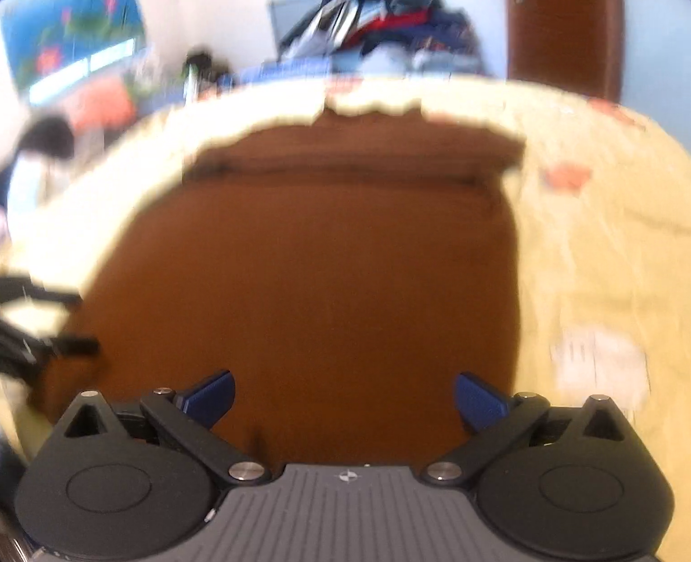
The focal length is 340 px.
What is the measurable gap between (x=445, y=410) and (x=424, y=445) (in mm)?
21

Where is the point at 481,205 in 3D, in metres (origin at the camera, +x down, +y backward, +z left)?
(-0.065, -0.264, -0.114)

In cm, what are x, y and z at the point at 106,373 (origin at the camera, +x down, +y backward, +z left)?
(6.7, -19.7, 17.8)

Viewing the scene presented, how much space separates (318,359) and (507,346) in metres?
0.110

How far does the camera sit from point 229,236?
290 millimetres

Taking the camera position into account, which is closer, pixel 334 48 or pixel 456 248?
pixel 456 248

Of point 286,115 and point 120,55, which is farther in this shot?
point 120,55

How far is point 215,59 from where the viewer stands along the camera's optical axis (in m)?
2.447

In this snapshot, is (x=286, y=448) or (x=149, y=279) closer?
(x=286, y=448)

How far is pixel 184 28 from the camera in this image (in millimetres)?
2187

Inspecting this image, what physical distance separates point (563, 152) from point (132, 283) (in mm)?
507

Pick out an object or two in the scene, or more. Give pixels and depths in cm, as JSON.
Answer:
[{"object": "flat brown garment", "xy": [305, 271], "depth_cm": 24.2}]

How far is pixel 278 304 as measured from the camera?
0.734ft

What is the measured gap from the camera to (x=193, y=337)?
0.693 feet

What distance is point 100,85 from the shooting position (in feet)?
3.793

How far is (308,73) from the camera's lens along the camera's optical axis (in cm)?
95.0

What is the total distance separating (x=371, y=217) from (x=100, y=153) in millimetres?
896

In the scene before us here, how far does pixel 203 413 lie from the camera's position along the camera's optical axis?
0.317 ft
